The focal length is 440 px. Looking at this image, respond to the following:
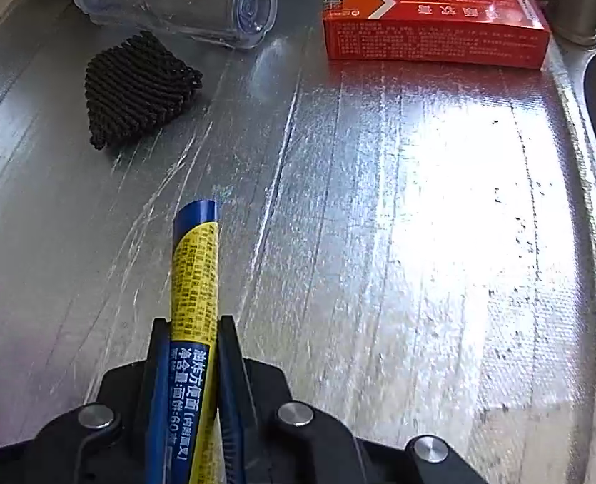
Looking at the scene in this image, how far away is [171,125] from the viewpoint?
9.49 inches

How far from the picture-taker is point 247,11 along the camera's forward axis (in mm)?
242

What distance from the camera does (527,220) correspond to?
192mm

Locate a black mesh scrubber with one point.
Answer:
(140, 86)

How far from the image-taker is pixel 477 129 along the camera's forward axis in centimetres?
21.7

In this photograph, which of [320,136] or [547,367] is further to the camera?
[320,136]

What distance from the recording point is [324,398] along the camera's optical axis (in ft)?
0.524

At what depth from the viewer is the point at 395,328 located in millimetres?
175

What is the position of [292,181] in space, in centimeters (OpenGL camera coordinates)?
(-0.2, 2.9, -21.1)

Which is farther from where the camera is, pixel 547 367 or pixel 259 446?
pixel 547 367

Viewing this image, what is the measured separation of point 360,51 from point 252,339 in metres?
0.175

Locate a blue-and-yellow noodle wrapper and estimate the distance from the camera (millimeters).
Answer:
[196, 350], 96 millimeters

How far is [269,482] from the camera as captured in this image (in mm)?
68

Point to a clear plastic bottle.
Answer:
(183, 1)

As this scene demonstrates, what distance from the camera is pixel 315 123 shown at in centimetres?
22.8

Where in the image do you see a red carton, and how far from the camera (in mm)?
(433,26), 221 mm

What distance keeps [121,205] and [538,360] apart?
0.710 feet

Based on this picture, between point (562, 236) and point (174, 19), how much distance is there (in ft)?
0.844

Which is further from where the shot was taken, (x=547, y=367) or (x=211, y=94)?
(x=211, y=94)

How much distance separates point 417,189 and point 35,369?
199 mm

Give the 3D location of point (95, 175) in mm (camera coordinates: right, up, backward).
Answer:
(-115, 38, -232)
